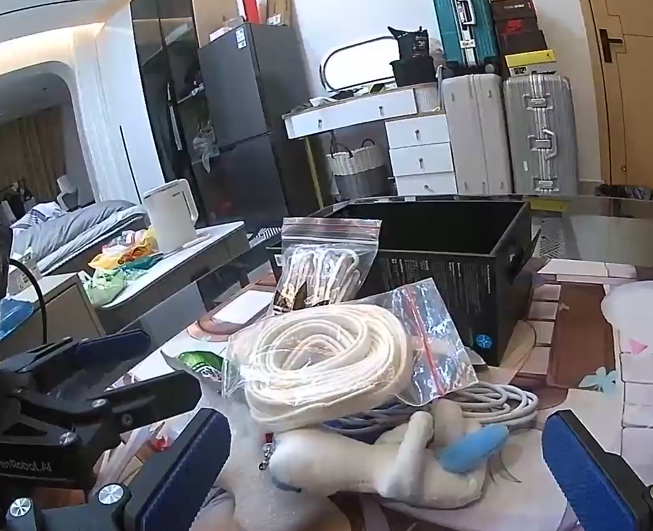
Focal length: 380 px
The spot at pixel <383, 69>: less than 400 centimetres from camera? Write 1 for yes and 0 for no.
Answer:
1
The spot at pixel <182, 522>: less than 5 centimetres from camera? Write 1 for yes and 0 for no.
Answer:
0
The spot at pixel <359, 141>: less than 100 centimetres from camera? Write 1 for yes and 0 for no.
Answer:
0
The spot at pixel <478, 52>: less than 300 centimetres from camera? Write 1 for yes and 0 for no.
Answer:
1
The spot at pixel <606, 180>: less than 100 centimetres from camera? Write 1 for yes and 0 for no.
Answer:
0
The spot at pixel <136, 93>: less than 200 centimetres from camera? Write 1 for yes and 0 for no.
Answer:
0
